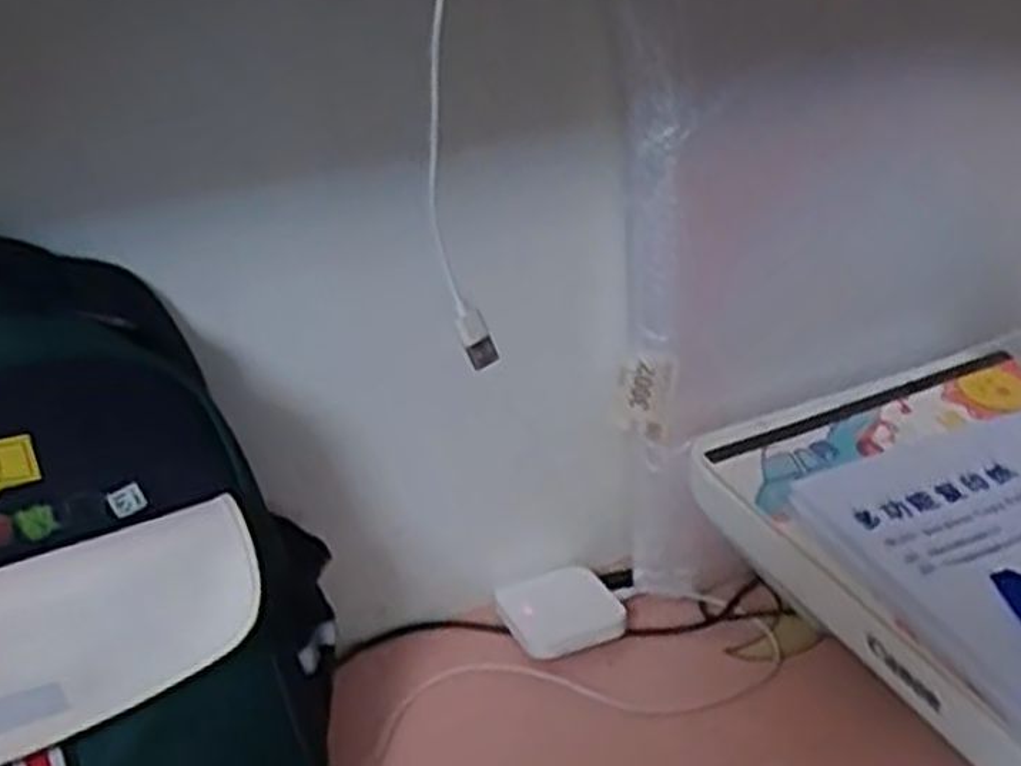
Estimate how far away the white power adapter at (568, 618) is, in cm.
77.2
